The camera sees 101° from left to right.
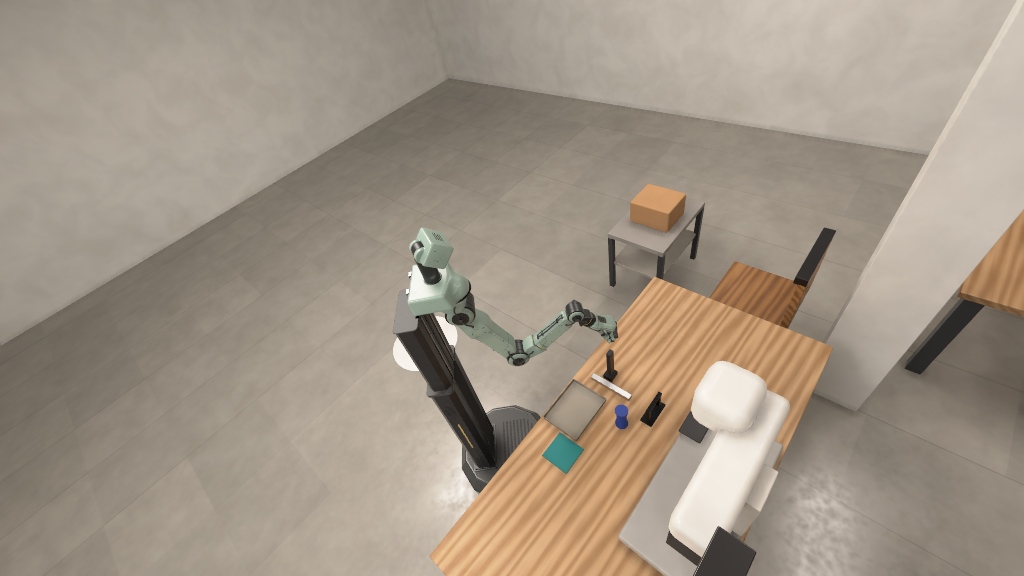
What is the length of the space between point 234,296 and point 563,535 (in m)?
4.286

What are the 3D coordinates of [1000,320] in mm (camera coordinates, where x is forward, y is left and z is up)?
(2776, -3184, -212)

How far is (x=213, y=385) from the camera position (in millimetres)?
3702

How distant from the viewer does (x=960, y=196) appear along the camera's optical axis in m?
1.575

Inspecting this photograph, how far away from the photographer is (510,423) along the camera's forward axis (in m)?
2.656

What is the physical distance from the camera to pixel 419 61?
23.460ft

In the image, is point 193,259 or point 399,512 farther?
point 193,259

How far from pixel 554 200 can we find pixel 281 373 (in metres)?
3.099

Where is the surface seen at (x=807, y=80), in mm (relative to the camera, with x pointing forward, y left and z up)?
(4203, -2916, 2048)

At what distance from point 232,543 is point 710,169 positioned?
511.0 centimetres

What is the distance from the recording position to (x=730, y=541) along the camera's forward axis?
112.1 centimetres

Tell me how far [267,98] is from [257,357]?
12.496 ft

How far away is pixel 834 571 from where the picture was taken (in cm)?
208.7

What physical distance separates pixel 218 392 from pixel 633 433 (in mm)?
3494

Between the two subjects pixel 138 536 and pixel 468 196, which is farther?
pixel 468 196

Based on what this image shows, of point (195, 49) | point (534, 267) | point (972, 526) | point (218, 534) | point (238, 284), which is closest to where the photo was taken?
point (972, 526)

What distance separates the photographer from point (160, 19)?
4.665 metres

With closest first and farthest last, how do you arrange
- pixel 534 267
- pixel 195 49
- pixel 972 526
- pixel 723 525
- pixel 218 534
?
pixel 723 525, pixel 972 526, pixel 218 534, pixel 534 267, pixel 195 49

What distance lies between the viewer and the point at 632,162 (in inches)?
188.78

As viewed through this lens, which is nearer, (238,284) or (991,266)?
(991,266)

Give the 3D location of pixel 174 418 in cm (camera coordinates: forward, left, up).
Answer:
(353.4, 280.0, -108.3)

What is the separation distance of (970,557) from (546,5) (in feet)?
20.669

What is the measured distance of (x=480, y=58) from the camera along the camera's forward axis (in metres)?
6.888
